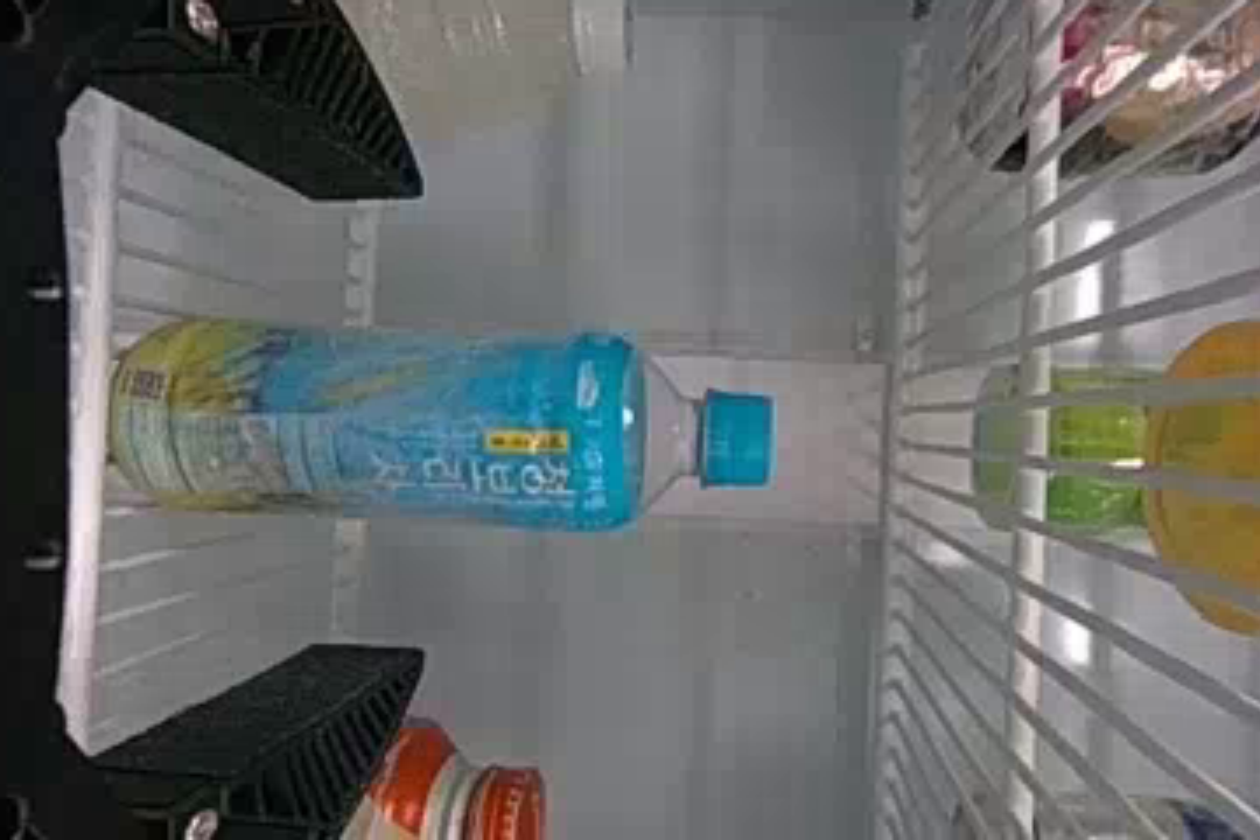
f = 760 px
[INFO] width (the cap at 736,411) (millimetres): 21
